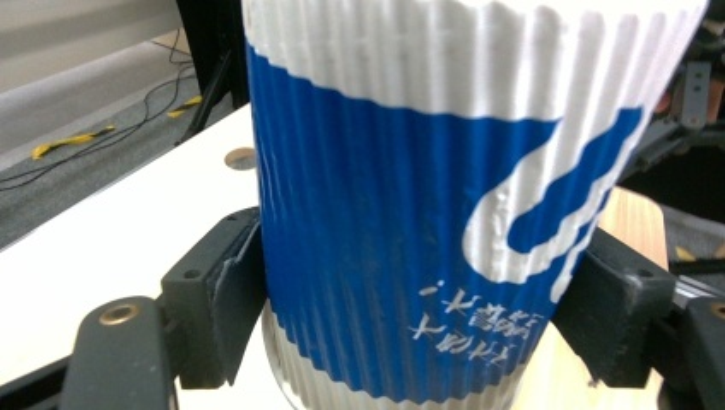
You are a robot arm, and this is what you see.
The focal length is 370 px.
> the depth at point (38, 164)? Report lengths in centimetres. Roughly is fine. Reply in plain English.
The depth of point (38, 164) is 131 cm.
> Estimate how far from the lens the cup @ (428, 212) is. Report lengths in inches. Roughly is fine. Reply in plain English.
The cup @ (428, 212) has a depth from the camera of 2 in.
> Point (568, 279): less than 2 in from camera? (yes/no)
No
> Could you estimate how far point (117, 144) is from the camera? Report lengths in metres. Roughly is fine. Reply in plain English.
The camera sees point (117, 144) at a depth of 1.45 m.
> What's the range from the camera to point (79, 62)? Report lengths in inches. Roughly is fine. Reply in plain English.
Relative to the camera, point (79, 62) sits at a depth of 55 in.
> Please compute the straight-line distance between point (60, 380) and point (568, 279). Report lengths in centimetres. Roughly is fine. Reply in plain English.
In the real scene, point (60, 380) and point (568, 279) are separated by 9 cm, point to point.
